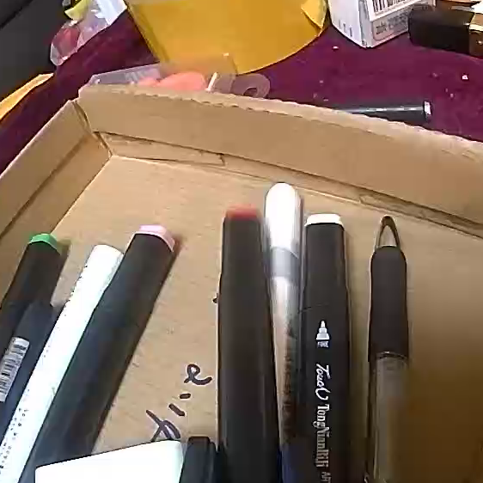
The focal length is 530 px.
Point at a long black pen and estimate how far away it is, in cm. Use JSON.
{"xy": [323, 325], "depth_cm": 14.9}
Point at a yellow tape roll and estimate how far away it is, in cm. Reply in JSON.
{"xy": [260, 11], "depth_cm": 22.4}
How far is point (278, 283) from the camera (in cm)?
16.3
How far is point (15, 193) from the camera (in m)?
0.208
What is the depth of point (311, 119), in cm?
16.4
